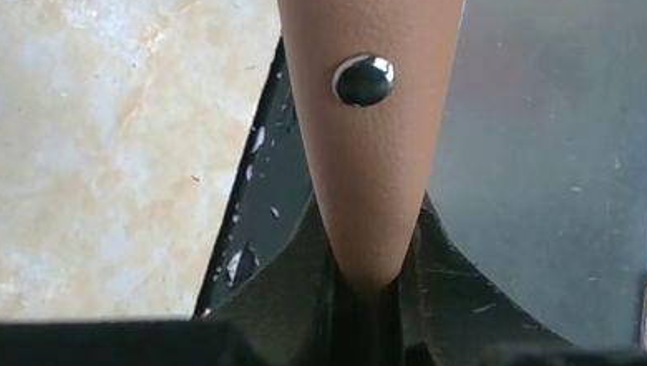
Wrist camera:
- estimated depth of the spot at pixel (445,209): 47.1 centimeters
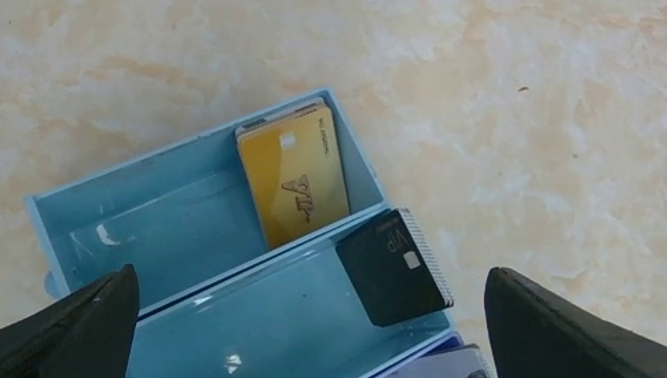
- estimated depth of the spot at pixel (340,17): 42.5 centimeters
